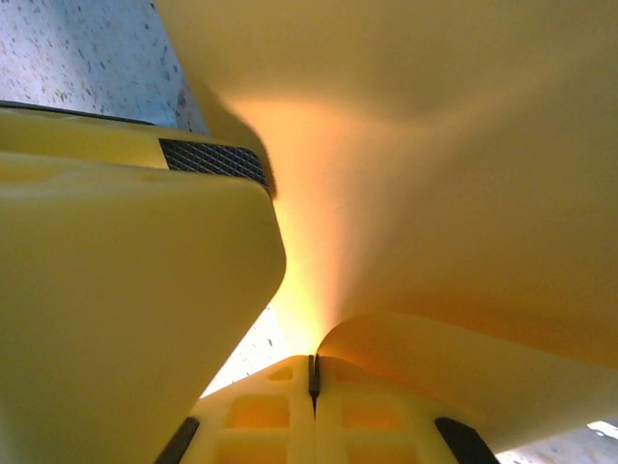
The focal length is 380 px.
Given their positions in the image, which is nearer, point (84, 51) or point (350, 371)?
point (350, 371)

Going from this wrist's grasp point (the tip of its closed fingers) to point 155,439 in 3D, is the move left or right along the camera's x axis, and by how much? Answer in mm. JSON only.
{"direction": "left", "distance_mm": 17}

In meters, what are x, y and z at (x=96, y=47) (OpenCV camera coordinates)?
(-0.063, -0.055, 0.110)

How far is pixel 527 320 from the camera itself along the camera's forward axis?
0.202 ft

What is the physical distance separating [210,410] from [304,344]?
0.156 feet

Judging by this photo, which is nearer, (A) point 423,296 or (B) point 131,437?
(B) point 131,437

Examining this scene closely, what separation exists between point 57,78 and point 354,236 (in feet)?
0.43

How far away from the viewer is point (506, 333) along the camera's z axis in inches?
2.56

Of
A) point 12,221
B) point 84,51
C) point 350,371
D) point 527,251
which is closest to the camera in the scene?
point 12,221

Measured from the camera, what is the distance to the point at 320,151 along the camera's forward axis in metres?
0.07

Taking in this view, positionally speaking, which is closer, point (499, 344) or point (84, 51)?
point (499, 344)

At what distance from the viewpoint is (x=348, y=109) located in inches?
2.60

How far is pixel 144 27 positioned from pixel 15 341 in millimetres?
89

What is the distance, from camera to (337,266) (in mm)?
86

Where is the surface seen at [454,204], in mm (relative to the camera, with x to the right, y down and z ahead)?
(23, -5, 61)

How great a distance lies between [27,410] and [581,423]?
75mm

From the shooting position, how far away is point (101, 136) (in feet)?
0.25

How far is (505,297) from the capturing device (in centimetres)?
6.2

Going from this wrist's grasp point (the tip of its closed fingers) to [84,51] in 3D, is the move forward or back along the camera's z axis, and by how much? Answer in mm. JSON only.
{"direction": "forward", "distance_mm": 23}

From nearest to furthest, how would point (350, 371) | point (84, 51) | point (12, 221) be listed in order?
1. point (12, 221)
2. point (350, 371)
3. point (84, 51)

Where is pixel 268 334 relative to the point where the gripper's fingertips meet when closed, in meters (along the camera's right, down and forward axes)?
(-0.015, -0.003, 0.029)

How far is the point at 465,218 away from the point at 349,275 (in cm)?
3.1

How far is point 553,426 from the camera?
0.06 meters

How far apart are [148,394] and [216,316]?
11 mm

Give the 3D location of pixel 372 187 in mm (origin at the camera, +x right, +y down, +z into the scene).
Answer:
(11, -9, 70)

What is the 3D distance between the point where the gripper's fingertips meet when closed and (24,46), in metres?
0.16

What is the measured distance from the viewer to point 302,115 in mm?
73
